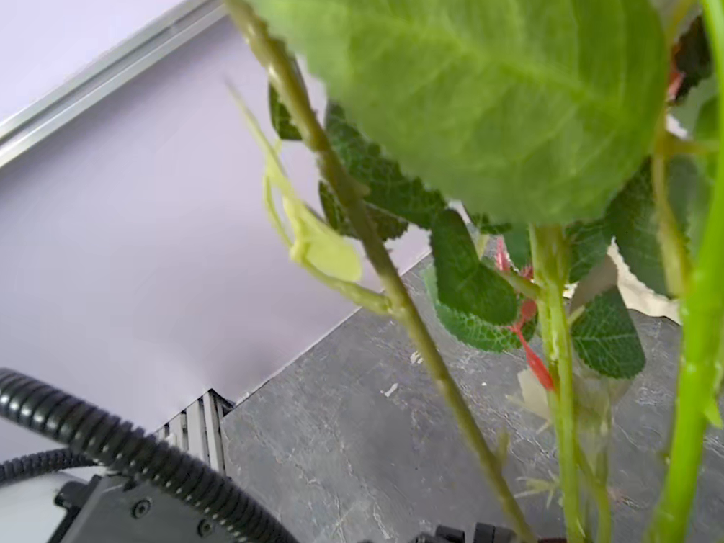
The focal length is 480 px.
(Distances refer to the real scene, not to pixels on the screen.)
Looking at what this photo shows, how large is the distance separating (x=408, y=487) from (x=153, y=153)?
1.440 ft

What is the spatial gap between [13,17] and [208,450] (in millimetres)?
483

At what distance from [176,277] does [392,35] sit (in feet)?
2.10

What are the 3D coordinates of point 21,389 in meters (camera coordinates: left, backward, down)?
(0.077, -0.123, 0.026)

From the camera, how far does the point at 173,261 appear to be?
0.65 metres

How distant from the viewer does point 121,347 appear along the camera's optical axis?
0.68 metres

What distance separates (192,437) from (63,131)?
38.2 centimetres

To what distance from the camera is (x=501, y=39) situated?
0.06 meters

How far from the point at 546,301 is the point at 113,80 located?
531mm

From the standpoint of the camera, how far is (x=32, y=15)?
52.0 centimetres

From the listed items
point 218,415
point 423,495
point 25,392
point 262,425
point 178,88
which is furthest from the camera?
point 218,415

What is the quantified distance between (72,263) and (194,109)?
22.0cm

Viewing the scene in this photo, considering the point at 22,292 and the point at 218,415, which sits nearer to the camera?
the point at 22,292

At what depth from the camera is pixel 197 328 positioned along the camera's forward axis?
69.4cm

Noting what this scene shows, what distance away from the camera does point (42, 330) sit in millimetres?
638

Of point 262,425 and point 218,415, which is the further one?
point 218,415

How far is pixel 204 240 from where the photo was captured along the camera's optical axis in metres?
0.65

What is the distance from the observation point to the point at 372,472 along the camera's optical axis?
1.659 feet

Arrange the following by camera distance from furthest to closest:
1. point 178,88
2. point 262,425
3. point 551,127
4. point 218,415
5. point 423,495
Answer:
point 218,415 → point 262,425 → point 178,88 → point 423,495 → point 551,127

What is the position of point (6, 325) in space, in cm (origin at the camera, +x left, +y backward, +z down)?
(40.2, -62.5, 6.2)

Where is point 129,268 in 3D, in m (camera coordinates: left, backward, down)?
(0.273, -0.635, 0.000)

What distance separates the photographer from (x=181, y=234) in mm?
635

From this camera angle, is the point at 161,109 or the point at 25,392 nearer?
the point at 25,392
